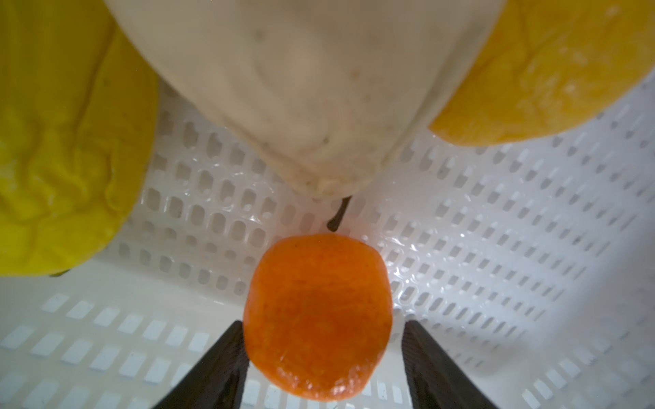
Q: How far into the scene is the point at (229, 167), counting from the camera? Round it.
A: 10 centimetres
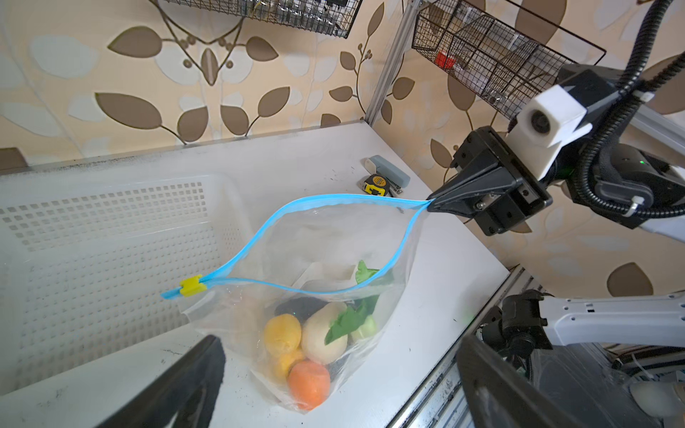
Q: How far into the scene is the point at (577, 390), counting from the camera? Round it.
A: 53 centimetres
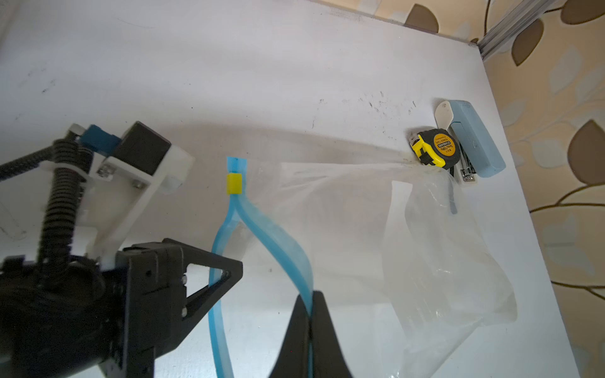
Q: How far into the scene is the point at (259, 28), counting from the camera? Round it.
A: 38 centimetres
